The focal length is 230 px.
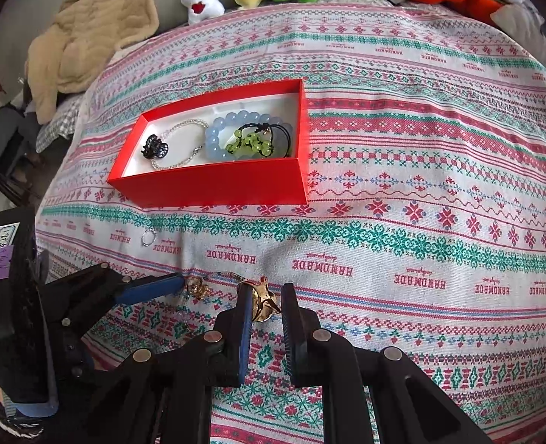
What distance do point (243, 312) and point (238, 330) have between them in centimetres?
1.2

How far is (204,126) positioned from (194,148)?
24 mm

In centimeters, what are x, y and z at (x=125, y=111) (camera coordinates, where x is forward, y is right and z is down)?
(30.8, -25.0, -19.2)

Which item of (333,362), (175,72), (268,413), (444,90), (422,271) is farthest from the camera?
(175,72)

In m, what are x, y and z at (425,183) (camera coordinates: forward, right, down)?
(0.155, 0.121, -0.032)

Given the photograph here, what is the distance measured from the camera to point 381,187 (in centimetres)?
16.5

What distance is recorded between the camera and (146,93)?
11.54 inches

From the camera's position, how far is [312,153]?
19.7 cm

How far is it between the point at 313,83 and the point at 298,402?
11.05 inches

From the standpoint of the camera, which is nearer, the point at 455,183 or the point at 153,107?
the point at 455,183

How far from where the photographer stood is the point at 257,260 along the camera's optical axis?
16.4 centimetres

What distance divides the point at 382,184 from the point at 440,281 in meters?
0.086

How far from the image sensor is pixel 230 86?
25.1 centimetres

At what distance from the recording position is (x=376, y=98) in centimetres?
19.7

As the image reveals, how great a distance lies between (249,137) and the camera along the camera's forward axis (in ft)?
0.518

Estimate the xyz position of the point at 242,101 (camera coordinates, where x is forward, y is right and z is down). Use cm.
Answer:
(18.7, -2.6, -10.8)

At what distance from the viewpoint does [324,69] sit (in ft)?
0.727

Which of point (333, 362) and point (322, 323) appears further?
point (322, 323)

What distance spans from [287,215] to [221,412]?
14.6cm

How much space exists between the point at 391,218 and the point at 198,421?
0.503 ft

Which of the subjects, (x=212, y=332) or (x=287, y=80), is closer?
(x=212, y=332)

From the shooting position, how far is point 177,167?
18.3 centimetres

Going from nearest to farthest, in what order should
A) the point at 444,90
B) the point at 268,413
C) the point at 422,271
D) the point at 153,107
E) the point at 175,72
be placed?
the point at 268,413 < the point at 422,271 < the point at 444,90 < the point at 153,107 < the point at 175,72
